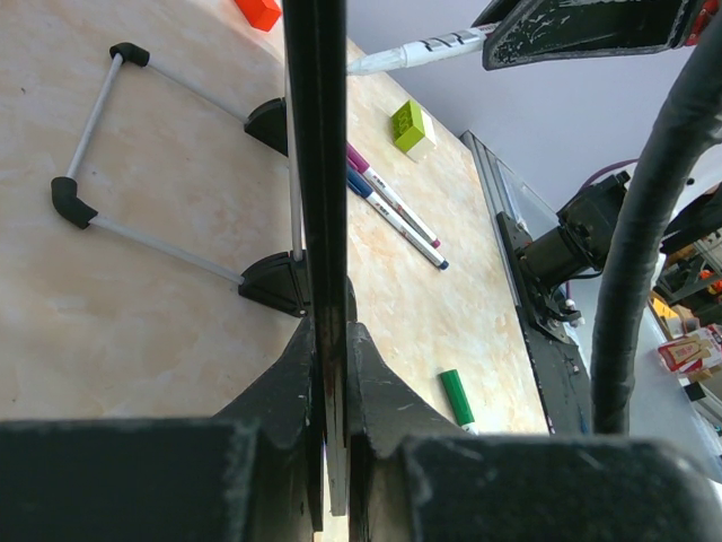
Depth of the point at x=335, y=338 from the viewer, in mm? 86 millimetres
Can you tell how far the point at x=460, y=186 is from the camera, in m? 0.645 metres
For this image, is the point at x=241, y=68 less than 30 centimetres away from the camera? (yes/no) no
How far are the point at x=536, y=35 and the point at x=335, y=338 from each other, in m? 0.198 metres
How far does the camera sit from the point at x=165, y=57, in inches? 13.2 inches
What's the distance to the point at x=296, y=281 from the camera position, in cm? 26.8 centimetres
